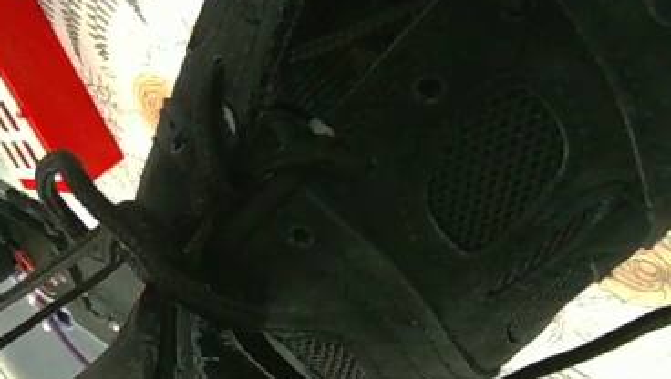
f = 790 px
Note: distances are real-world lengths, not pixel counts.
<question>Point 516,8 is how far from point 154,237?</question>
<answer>About 2.6 inches</answer>
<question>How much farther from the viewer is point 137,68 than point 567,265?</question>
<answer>About 7.7 inches</answer>
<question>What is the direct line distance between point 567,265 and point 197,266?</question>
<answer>About 2.3 inches</answer>
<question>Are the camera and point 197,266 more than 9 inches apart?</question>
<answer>No</answer>
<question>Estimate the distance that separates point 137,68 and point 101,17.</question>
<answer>About 1.0 inches</answer>
